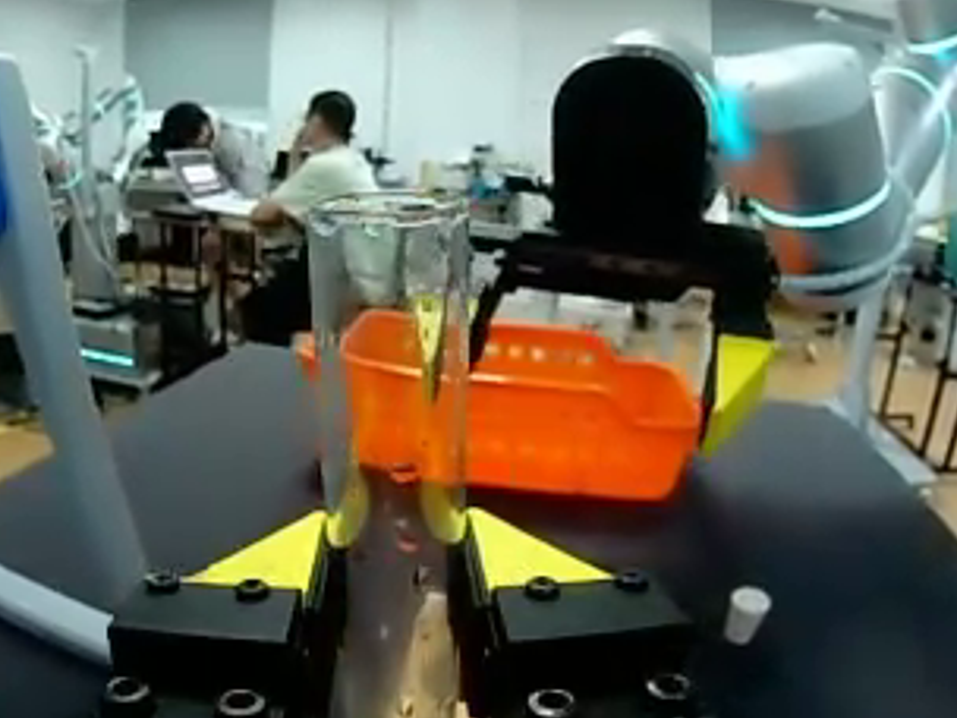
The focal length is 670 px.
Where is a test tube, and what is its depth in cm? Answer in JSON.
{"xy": [391, 253], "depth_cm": 8.4}
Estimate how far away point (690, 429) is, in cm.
41.8
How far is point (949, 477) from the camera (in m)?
1.82
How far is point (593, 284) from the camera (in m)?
0.28
